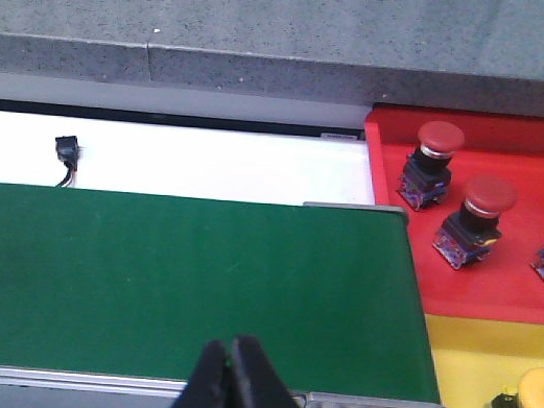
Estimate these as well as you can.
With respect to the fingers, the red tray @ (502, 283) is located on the right.
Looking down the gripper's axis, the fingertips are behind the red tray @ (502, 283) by 0.291 meters.
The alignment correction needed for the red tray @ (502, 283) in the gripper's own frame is 0.221 meters right and 0.113 meters down.
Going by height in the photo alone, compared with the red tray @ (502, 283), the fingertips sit lower.
